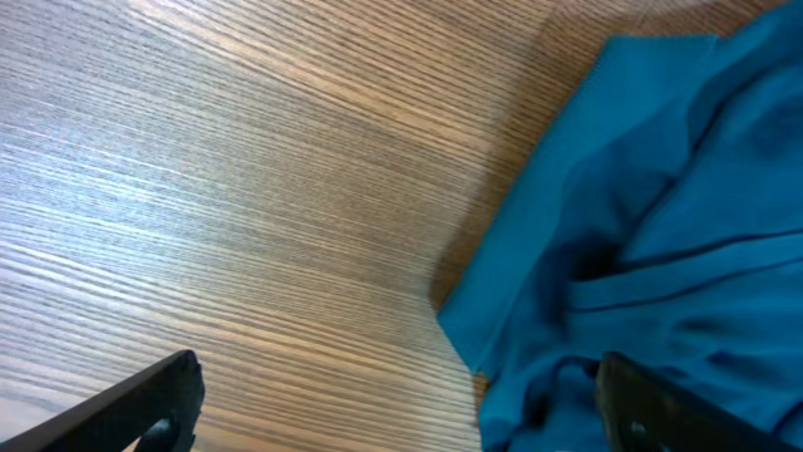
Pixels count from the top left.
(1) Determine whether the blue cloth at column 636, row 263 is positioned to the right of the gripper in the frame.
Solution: yes
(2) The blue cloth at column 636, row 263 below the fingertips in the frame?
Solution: no
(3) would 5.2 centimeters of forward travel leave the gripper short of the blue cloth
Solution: yes
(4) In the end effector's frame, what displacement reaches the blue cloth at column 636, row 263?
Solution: right 12.2 centimeters; down 3.7 centimeters; forward 11.1 centimeters
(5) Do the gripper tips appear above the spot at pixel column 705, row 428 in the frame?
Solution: yes
